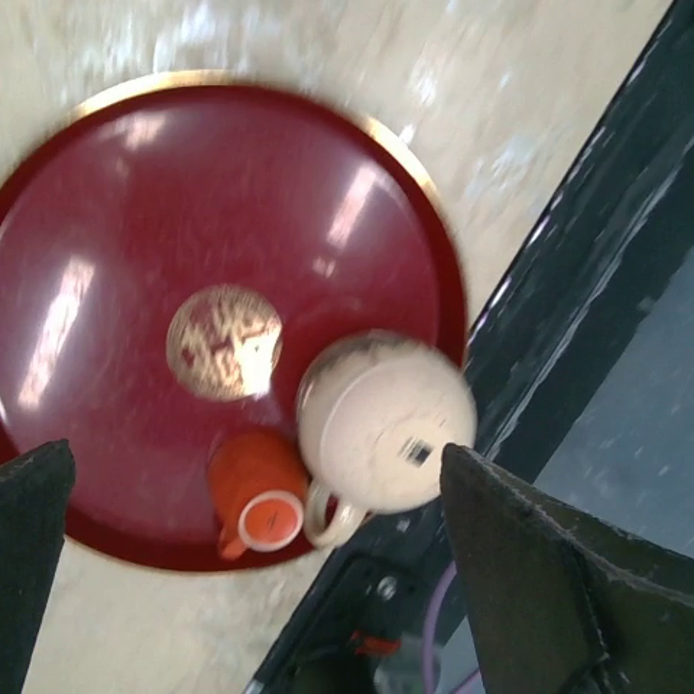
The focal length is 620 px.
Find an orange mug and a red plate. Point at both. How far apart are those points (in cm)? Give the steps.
Orange mug: at (256, 470), depth ≈ 37.6 cm
Red plate: at (210, 234), depth ≈ 35.9 cm
Difference in the image plane ≈ 14.2 cm
Depth difference = 37.6 - 35.9 = 1.7 cm
Straight-line distance = sqrt(difference in the image plane^2 + depth difference^2) = sqrt(14.2^2 + 1.7^2) = 14.3 cm
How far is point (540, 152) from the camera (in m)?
0.391
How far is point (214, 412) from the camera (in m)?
0.392
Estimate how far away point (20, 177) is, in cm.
31.7
